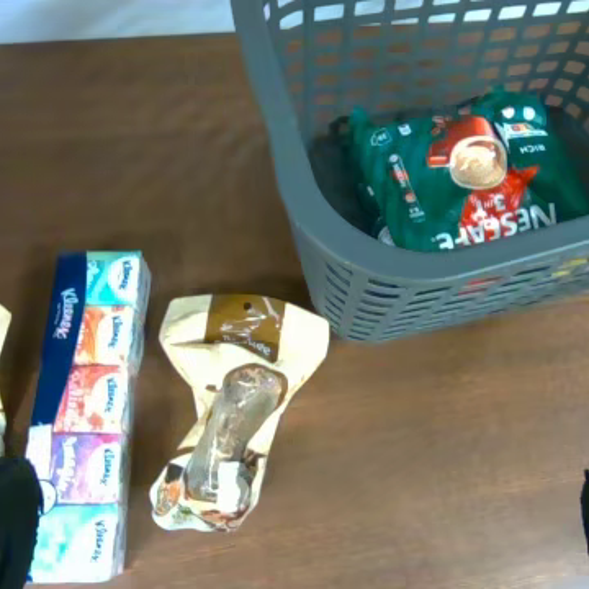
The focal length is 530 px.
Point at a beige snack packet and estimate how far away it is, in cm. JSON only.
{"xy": [246, 342], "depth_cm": 46.7}
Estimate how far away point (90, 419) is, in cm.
42.0
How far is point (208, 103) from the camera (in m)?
0.622
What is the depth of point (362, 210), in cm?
53.6
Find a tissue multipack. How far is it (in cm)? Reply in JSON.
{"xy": [95, 318], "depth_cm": 45.0}
